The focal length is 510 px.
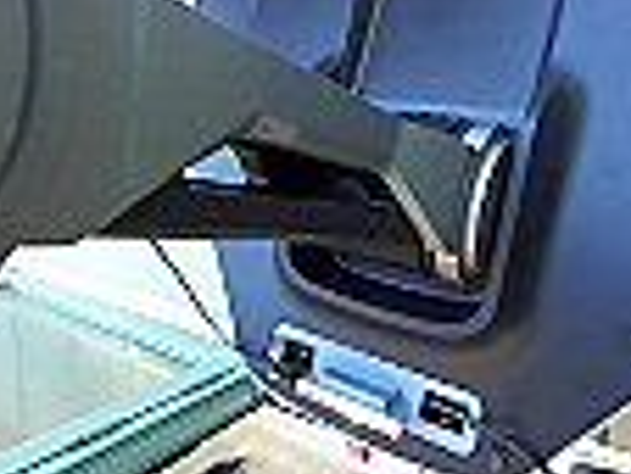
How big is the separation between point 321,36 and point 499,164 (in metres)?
0.262

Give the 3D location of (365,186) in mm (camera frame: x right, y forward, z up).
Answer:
(31, 314, 31)

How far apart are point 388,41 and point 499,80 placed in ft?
0.422

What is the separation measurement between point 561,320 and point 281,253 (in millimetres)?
259

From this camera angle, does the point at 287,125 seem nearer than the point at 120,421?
Yes

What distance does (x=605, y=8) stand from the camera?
0.373m

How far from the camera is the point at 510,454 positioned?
0.395 metres

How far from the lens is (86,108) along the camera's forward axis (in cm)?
13.0

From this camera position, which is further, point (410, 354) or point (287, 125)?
point (410, 354)

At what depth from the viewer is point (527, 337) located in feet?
1.282

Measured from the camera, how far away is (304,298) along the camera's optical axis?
0.518 metres

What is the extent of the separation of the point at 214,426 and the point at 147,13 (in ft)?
2.650

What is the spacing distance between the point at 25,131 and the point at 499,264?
1.121ft

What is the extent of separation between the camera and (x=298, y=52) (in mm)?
535

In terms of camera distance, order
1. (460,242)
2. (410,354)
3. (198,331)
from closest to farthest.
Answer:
1. (460,242)
2. (410,354)
3. (198,331)

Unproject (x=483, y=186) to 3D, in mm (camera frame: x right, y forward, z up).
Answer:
(113, 338, 34)

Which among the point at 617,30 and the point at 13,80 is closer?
the point at 13,80

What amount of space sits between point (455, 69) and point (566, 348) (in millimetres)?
259

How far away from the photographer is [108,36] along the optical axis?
0.431ft

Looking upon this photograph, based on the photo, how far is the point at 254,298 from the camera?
563 mm

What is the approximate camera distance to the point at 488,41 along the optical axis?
1.436ft

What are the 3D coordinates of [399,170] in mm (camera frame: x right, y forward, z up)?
(47, 283, 38)

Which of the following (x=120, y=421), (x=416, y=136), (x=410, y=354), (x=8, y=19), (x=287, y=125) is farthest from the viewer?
(x=120, y=421)
